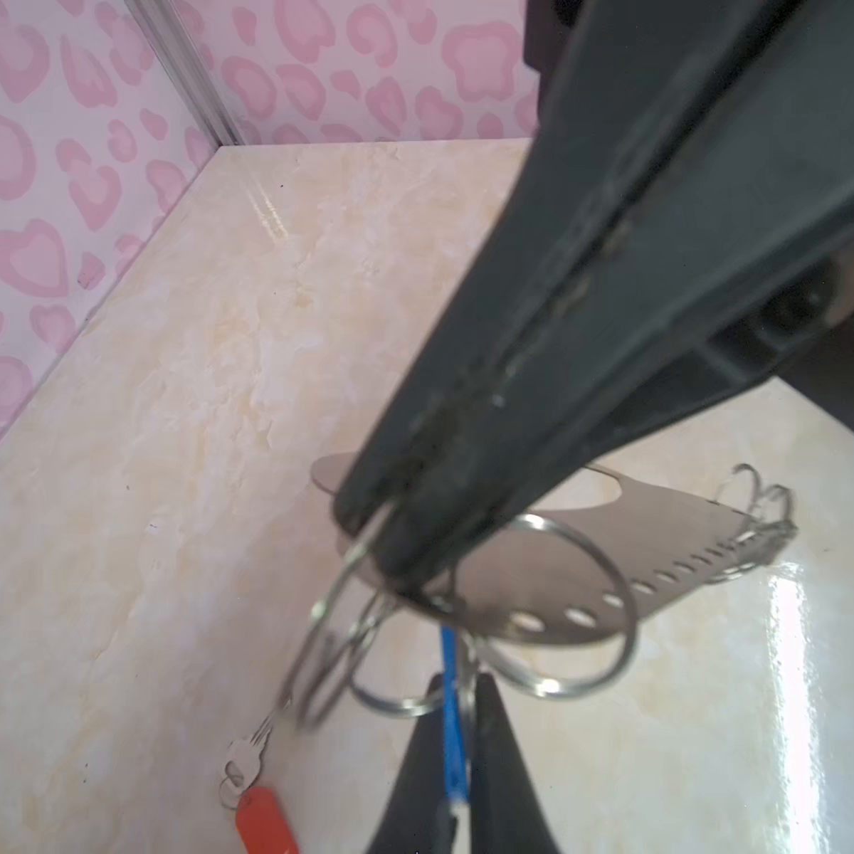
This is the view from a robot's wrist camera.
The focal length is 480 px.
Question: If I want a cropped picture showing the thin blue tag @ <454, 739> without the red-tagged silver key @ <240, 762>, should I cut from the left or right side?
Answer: left

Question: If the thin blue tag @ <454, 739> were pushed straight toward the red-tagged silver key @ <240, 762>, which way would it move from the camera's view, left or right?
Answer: left

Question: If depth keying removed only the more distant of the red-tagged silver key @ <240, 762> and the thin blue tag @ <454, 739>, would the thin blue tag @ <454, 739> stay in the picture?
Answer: yes

